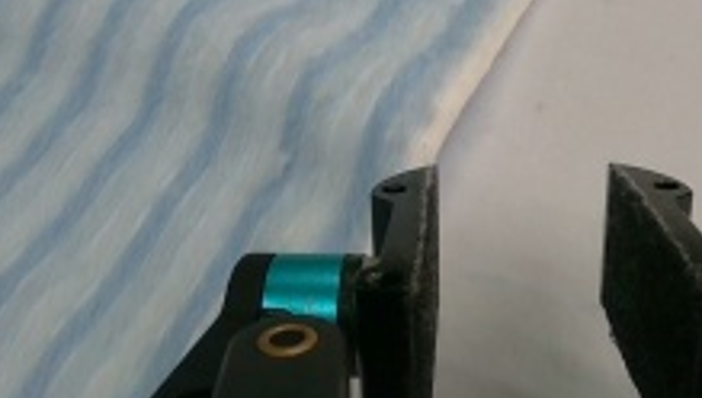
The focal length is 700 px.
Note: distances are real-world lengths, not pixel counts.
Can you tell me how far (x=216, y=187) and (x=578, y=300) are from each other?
0.078 m

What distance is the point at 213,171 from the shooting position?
155 mm

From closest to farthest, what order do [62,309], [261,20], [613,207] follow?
[613,207], [62,309], [261,20]

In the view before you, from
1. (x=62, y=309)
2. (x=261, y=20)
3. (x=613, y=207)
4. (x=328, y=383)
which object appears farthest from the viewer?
(x=261, y=20)

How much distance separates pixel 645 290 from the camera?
3.29 inches

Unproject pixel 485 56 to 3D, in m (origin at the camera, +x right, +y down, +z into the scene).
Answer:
(0.032, -0.034, 0.161)

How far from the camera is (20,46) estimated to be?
0.189 m

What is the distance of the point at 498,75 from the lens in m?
0.157

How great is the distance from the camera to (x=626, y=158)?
0.139 metres

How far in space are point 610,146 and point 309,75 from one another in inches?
2.80

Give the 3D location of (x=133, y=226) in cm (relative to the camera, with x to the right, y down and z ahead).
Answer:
(-4.4, 0.6, 15.1)

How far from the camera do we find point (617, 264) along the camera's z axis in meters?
0.095

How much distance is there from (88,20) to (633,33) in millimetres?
138

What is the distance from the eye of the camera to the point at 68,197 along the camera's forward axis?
15.8 cm

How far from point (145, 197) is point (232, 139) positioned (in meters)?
0.022

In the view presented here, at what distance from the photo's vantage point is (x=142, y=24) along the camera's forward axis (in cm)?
18.7

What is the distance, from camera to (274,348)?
6.9 cm

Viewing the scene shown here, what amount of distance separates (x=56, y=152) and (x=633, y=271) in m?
0.130

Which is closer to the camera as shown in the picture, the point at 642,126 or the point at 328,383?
the point at 328,383

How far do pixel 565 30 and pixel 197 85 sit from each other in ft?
0.290

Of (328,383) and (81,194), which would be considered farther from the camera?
(81,194)

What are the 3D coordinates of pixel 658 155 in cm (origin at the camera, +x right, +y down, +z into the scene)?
(6.4, -0.9, 13.8)

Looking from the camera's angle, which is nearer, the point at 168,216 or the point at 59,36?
the point at 168,216
